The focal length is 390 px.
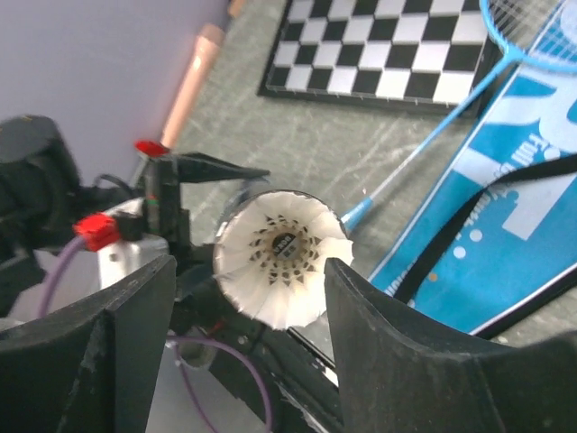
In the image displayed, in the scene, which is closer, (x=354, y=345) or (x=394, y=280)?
(x=354, y=345)

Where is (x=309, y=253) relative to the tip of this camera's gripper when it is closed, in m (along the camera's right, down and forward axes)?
(0.027, 0.001, 0.062)

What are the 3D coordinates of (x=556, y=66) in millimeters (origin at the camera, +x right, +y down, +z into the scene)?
(266, -149, 403)

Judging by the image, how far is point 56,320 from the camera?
0.082 meters

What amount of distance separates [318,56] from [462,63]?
0.194m

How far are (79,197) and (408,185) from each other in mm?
359

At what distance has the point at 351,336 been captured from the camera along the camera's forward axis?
10.3cm

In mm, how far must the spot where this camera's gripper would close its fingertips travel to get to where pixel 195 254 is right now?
224

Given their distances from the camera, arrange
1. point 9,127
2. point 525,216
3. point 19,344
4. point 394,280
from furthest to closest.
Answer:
point 394,280 > point 525,216 > point 9,127 > point 19,344

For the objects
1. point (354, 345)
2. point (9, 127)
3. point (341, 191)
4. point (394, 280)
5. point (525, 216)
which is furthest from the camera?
point (341, 191)

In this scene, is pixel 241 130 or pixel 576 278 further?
pixel 241 130

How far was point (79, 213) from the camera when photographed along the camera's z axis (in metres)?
0.308

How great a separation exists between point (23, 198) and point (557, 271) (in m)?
0.468

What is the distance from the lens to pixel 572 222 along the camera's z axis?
385 millimetres

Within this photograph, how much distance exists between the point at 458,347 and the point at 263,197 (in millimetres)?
135

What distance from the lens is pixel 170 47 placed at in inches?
26.78

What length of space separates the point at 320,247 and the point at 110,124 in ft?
1.909

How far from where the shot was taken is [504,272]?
405 mm

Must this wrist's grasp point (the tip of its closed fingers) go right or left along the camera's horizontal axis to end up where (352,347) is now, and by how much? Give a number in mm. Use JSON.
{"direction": "right", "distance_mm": 32}

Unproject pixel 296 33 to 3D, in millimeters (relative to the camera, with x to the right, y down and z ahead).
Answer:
(11, -273, 584)

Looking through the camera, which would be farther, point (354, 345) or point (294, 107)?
point (294, 107)

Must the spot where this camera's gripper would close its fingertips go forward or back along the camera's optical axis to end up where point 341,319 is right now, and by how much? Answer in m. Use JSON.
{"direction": "back", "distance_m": 0.033}

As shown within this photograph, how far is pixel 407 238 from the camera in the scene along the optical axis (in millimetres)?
457

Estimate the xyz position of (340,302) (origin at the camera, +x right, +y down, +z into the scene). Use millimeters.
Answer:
(15, 25, 116)

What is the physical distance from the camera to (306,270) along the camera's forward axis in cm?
20.6

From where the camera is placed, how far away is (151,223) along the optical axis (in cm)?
28.8

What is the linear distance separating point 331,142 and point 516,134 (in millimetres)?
219
